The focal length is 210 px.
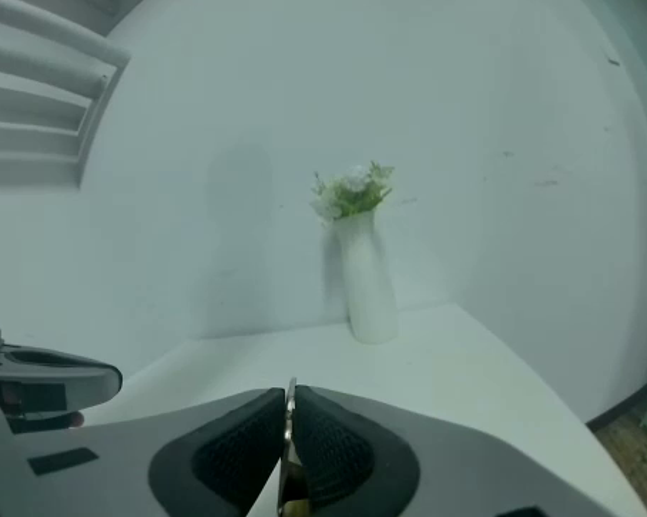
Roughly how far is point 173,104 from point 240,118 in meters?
0.285

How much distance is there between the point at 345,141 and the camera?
466mm

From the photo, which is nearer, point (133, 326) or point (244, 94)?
point (244, 94)

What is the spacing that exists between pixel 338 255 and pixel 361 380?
0.283 metres

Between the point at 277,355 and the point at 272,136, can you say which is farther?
the point at 272,136

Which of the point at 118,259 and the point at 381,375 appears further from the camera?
the point at 118,259

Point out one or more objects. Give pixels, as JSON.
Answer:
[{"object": "clip", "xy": [287, 423]}]

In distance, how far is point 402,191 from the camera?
45.8 cm

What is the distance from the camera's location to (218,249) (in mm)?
551

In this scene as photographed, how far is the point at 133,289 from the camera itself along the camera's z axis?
2.087 ft

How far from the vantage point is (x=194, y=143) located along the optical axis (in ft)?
1.719

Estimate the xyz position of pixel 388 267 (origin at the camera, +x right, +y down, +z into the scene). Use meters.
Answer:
(0.145, 0.018, 0.477)

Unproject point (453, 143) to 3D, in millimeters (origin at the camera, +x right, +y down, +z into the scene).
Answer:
(291, -257, 425)

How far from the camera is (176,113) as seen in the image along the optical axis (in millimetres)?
521

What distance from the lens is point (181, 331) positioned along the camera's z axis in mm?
611

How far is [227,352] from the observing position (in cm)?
47.3

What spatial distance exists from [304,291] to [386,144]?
15.32 inches

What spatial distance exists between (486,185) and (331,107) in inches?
15.25
